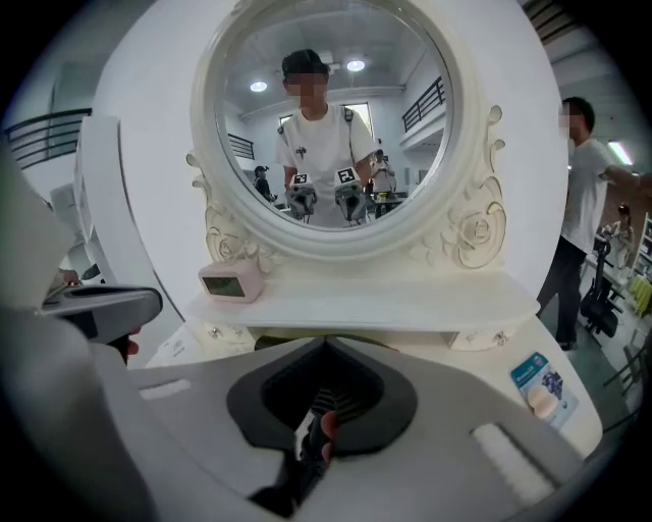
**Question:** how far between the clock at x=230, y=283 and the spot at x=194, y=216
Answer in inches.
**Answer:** 8.4 inches

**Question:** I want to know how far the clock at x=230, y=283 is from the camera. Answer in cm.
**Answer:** 26.5 centimeters

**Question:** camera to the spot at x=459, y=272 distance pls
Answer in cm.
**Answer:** 25.7 centimeters

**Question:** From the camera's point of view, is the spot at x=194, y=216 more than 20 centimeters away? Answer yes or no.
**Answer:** Yes

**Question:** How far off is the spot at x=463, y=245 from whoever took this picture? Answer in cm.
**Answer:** 23.3 centimeters

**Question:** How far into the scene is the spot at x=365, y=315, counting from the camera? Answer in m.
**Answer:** 0.228 meters

